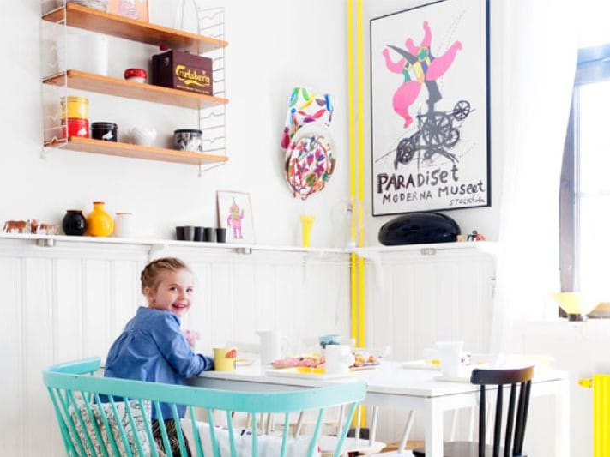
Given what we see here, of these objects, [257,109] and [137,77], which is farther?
[257,109]

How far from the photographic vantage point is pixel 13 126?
349 centimetres

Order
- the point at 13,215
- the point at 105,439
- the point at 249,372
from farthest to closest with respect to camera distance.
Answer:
the point at 13,215
the point at 249,372
the point at 105,439

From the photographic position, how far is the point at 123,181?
12.7 ft

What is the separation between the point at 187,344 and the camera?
2832 mm

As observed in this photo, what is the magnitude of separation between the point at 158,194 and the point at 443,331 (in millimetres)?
1597

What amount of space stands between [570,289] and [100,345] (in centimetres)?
218

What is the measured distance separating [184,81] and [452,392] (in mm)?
2076

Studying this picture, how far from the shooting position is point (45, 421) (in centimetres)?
349

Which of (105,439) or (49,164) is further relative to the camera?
(49,164)

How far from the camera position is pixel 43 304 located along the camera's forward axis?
3.48 m

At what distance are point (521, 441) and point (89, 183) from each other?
2.07 meters

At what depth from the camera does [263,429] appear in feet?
11.8

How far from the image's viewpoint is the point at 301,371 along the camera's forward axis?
108 inches

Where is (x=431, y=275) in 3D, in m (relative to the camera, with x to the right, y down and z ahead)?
(0.65, 0.24, 4.46)

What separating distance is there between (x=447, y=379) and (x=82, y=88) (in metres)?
2.03

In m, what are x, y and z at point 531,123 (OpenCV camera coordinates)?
(1.05, -0.49, 4.04)

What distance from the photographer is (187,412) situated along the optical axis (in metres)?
3.54

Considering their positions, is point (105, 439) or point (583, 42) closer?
point (105, 439)

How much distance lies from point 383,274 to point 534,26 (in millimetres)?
1491

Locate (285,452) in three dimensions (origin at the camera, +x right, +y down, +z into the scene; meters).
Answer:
(-0.05, 0.51, 1.98)

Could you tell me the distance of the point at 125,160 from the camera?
388 cm

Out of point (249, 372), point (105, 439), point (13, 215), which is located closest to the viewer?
point (105, 439)
